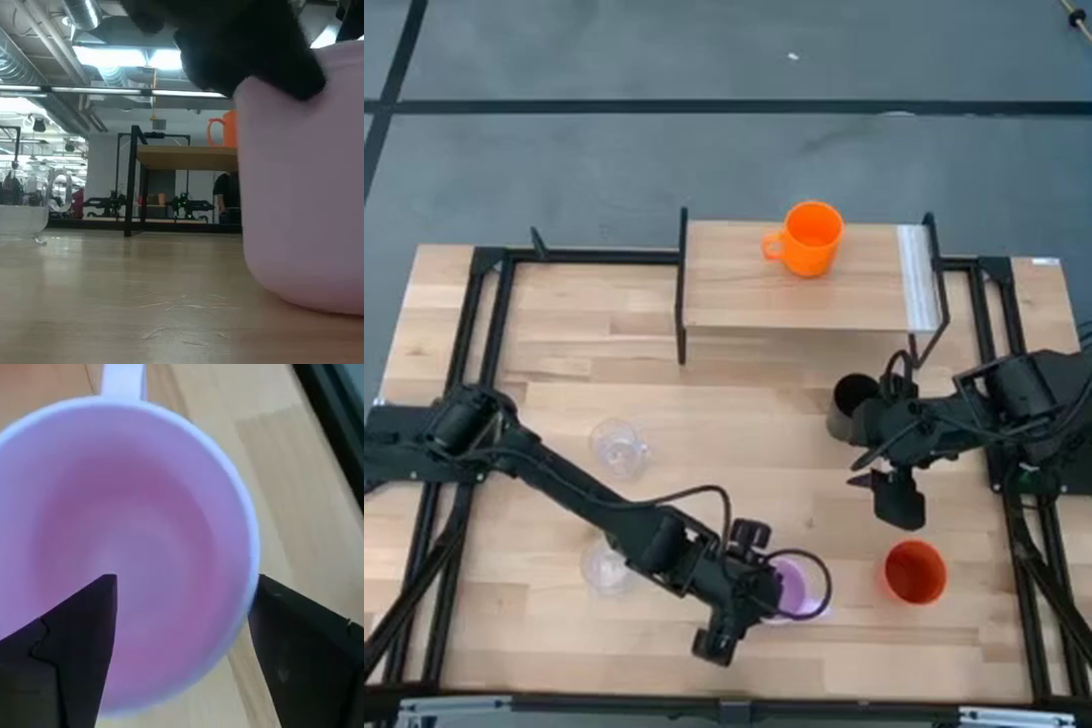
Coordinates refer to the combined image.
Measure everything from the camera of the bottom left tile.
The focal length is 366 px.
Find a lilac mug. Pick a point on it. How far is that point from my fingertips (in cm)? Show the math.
Where the fingertips would meet: pixel (184, 592), depth: about 11.0 cm
Lilac mug: pixel (97, 536), depth: about 15.3 cm
Forward = object depth - fingertip depth = 15.3 - 11.0 = 4.3 cm
Right of the fingertips: about -3.2 cm
Down from the fingertips: about -1.6 cm
Total distance = sqrt(forward^2 + right^2 + down^2) = sqrt(4.3^2 + (-3.2)^2 + (-1.6)^2) = 5.6 cm
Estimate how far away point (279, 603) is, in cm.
8.3
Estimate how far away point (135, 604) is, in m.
0.148
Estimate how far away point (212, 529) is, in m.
0.124
